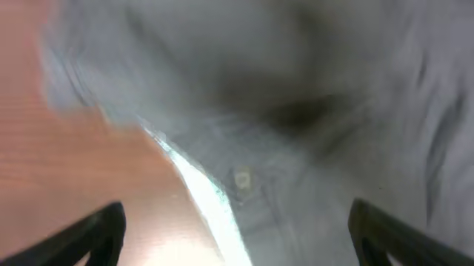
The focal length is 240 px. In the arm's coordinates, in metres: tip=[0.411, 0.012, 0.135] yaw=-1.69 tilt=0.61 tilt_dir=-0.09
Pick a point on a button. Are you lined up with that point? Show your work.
Button: pixel (242, 179)
Spot straight below the gripper: (238, 194)
Gap right in the image ≈ 0.004 m
Gap up in the image ≈ 0.015 m
Image right, in the arm's axes = (cos(yaw), sin(yaw)) = (cos(-1.69), sin(-1.69)) = (-0.119, -0.993)
Image up, in the arm's axes = (-sin(yaw), cos(yaw)) = (0.993, -0.119)
Move = gap right × image right + gap up × image up = 0.004 × (-0.119, -0.993) + 0.015 × (0.993, -0.119) = (0.014, -0.006) m
Goal = tip + move = (0.411, 0.012) + (0.014, -0.006) = (0.425, 0.006) m
Distance to move = √(0.014² + (-0.006)²) = 0.015 m
Lined up (within 0.02 m)? 0.015 < 0.02, so yes
